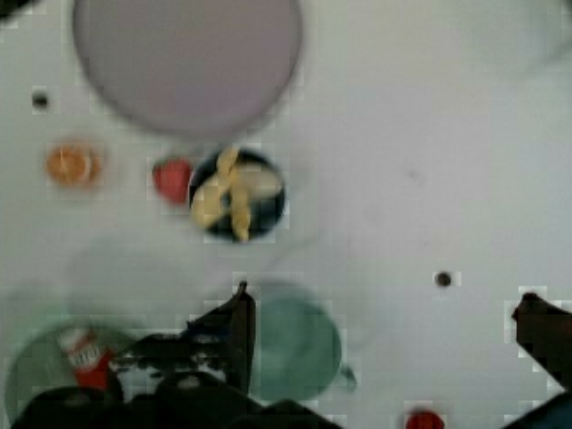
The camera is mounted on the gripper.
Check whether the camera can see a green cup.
yes
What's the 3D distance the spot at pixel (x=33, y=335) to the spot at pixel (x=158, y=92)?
It comes to 30.3 cm.
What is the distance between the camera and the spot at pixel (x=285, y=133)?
Roughly 61.2 cm from the viewpoint.
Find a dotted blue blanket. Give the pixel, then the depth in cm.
I can't find the dotted blue blanket in this picture.
